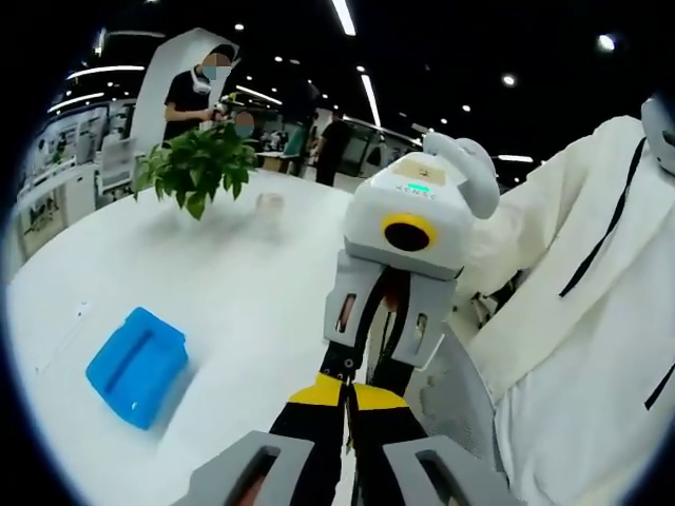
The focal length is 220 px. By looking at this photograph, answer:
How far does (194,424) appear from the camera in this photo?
0.628 ft

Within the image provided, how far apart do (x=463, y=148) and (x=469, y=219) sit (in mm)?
40

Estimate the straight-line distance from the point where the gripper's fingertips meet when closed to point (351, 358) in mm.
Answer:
14

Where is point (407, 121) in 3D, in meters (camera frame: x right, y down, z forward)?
(1.389, -3.719, 4.400)

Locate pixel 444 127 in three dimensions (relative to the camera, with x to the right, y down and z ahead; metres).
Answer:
(2.154, -3.377, 3.981)

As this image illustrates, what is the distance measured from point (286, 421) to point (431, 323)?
9.8cm

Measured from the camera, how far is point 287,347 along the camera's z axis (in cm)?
36.4

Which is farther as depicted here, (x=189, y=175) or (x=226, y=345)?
(x=189, y=175)

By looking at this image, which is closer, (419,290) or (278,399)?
(419,290)

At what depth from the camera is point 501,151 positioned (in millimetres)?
3687

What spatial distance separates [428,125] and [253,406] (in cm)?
580.8

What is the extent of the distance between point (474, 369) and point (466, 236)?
231 millimetres

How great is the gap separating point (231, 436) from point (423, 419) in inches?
10.23

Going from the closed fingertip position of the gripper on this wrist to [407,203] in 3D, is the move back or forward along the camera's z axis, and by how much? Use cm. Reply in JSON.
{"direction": "back", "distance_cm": 2.9}

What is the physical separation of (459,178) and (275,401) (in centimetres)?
33.6

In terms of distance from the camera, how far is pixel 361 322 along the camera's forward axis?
135 mm

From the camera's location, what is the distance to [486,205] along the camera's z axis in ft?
0.30

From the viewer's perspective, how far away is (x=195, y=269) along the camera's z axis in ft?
1.41

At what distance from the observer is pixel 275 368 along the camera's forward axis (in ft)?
1.05

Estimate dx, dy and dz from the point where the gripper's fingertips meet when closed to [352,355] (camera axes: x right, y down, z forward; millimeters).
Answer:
(-2, -10, 12)

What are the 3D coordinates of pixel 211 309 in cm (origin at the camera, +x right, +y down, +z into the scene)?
(-26.8, 6.8, 36.6)

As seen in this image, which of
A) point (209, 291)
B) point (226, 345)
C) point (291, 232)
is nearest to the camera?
point (226, 345)

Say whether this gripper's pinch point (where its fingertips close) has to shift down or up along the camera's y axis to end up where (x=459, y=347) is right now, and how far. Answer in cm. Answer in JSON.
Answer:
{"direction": "down", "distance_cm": 4.5}

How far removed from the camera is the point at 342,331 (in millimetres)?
134

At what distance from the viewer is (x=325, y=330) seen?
136 mm

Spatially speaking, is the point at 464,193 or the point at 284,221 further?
the point at 284,221

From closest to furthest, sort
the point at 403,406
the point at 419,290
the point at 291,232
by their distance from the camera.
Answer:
the point at 403,406 → the point at 419,290 → the point at 291,232
